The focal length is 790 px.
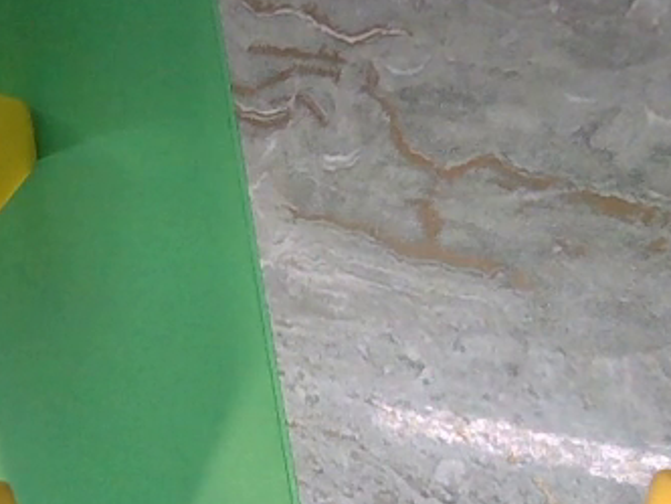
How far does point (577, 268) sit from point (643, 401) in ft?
0.072

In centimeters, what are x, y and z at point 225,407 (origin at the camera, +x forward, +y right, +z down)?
(17.3, -2.4, 3.4)

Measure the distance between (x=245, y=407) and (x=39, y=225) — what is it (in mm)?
68

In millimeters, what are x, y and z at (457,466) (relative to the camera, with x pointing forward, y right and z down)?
(141, 21, 38)

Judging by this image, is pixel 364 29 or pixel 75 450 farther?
pixel 75 450

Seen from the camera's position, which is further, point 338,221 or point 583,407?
point 338,221

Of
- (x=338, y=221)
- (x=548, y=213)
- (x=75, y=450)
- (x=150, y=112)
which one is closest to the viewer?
(x=548, y=213)

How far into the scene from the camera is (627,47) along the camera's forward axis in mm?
110

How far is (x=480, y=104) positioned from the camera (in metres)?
0.125

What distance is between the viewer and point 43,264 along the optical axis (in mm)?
193

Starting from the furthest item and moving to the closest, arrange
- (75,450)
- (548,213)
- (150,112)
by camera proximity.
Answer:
(75,450), (150,112), (548,213)

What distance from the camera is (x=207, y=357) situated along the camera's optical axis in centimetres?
17.2

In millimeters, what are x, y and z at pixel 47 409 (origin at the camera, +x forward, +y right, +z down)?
(206, -75, 41)

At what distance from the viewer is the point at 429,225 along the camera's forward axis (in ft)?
0.442

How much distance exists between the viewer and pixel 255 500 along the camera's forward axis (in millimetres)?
174

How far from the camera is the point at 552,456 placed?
130 mm

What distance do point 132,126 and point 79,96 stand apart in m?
0.016

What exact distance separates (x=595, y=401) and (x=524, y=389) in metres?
0.012

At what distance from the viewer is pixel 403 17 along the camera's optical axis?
0.130 meters

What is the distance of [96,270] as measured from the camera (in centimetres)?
18.4

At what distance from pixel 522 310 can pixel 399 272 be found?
0.023m

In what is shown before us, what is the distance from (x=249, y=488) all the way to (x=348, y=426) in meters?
0.034

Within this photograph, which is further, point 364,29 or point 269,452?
point 269,452
